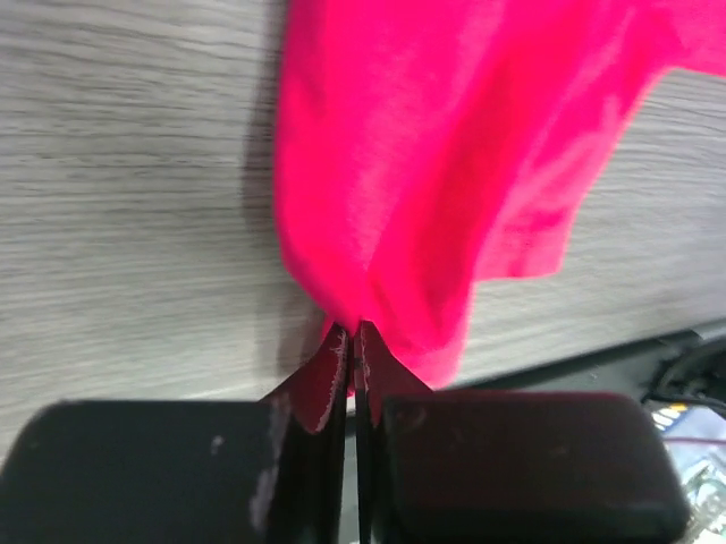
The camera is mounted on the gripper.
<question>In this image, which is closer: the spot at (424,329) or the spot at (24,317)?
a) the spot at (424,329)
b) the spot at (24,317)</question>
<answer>b</answer>
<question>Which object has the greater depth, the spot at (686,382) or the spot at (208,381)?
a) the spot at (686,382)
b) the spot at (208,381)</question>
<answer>a</answer>
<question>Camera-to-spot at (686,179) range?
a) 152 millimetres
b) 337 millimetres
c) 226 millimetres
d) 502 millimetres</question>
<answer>c</answer>
